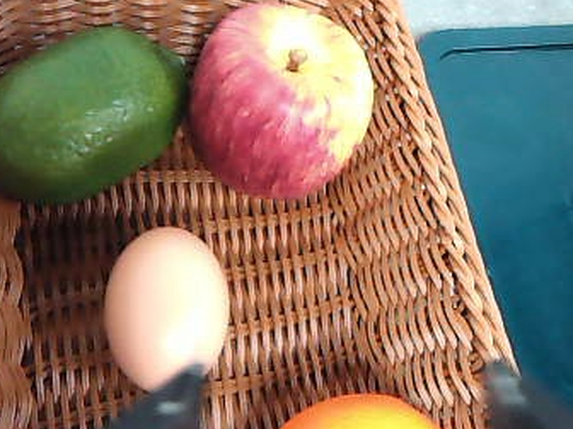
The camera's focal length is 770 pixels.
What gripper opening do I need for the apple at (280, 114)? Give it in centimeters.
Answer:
6.6
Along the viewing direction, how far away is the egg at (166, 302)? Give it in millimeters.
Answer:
268
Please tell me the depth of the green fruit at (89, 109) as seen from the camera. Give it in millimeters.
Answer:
269
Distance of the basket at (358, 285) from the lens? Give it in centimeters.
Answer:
32.9
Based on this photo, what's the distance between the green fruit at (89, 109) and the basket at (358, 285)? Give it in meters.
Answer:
0.131
